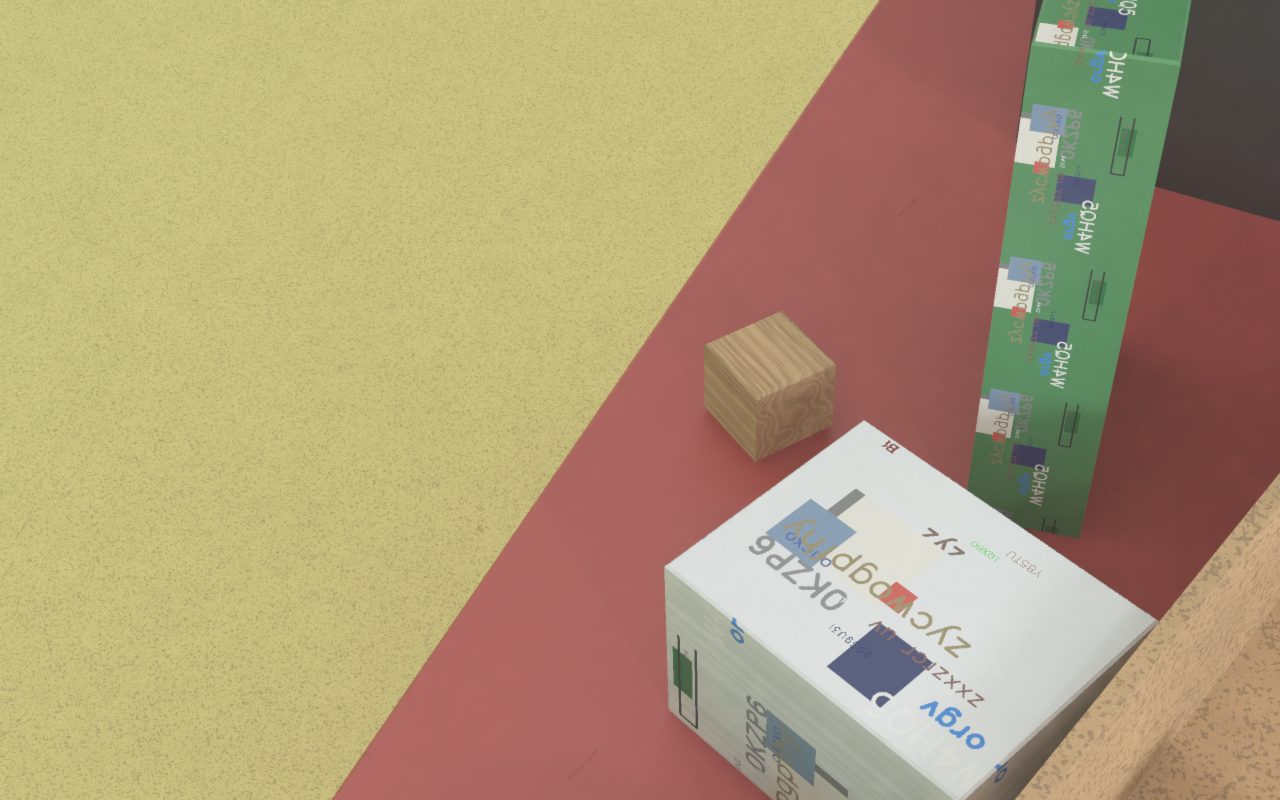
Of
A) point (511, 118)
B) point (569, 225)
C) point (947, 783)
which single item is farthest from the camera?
point (511, 118)

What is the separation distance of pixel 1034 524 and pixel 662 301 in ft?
3.40

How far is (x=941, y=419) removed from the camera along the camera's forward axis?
613 millimetres

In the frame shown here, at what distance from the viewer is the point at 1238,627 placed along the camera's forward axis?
0.52 m

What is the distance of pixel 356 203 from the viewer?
171.1 centimetres

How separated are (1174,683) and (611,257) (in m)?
1.20

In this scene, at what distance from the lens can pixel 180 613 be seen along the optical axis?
1363 mm

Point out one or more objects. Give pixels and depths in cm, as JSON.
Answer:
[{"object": "block", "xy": [768, 385], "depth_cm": 58.3}]

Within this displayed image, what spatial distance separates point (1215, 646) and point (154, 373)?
1202 mm

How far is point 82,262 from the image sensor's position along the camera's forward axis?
1.66 m

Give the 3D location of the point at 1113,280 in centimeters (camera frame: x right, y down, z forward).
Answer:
(13.1, -3.3, 49.9)

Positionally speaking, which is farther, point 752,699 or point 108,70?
point 108,70

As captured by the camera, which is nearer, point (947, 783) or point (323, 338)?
point (947, 783)

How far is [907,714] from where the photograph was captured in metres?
0.45

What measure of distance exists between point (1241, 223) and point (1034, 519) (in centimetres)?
18.2

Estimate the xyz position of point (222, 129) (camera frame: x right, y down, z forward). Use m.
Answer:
(-0.416, -0.269, 1.802)

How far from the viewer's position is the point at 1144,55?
0.45 meters

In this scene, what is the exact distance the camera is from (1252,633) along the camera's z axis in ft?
1.77
